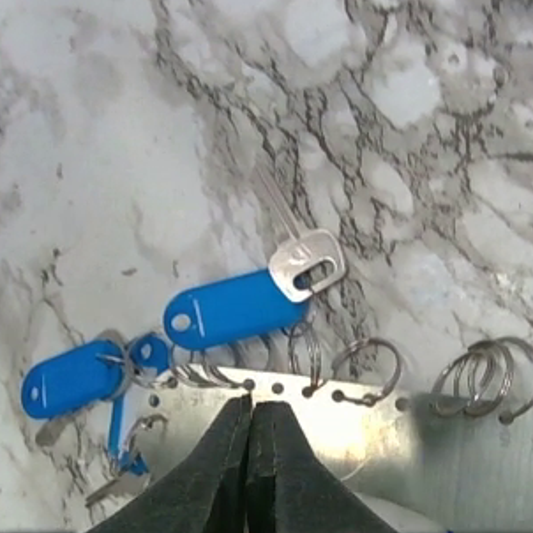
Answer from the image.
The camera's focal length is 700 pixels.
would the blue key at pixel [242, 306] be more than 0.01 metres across yes
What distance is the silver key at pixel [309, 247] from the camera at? 0.233 metres
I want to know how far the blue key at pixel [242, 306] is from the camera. 0.229 metres
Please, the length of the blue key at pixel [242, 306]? 0.041 metres
